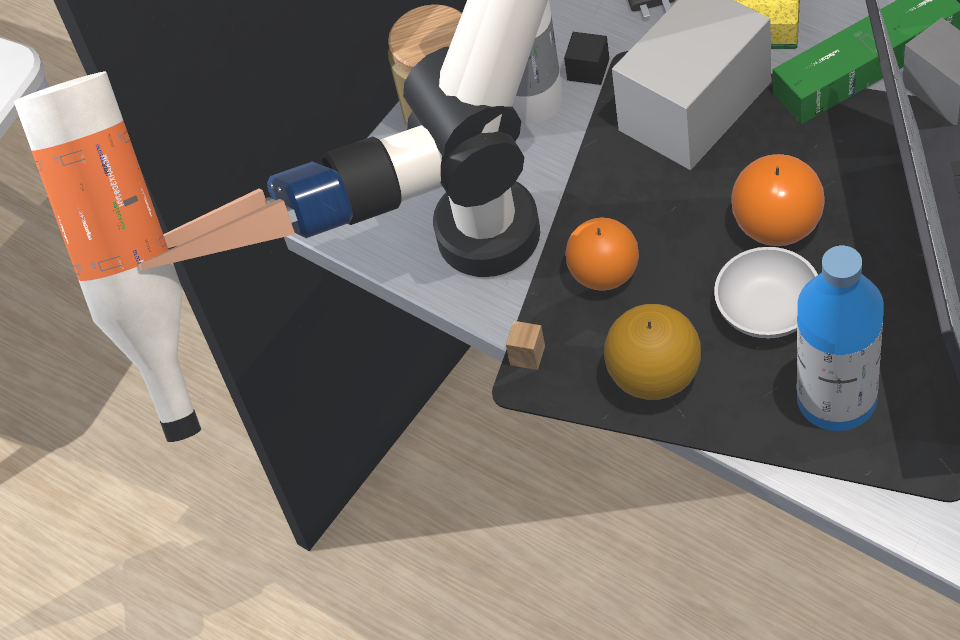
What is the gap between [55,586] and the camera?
8.541 feet

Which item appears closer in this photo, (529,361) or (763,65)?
(529,361)

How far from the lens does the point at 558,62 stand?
6.302 feet

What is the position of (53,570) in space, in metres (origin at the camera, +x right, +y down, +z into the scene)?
(-0.560, 0.329, 2.617)

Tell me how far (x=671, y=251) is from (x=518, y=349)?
17.8 cm

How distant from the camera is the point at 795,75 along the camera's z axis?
1.822 m

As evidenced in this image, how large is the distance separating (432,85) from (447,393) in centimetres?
108.6

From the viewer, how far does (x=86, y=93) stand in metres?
1.549

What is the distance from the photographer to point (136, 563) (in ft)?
8.552

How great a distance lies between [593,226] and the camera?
1.733m

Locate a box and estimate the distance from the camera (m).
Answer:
[692, 77], 1.769 m

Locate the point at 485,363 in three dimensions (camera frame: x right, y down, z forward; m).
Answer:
(0.007, 0.059, 2.708)

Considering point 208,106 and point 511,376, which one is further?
point 208,106

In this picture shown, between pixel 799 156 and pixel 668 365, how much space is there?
29.1cm

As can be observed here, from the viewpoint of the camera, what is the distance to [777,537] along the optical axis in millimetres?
2508

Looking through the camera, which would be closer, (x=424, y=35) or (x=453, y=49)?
(x=453, y=49)

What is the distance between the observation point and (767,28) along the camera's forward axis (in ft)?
5.911

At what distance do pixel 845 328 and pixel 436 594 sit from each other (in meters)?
1.099

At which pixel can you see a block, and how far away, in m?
(525, 345), 1.703 m
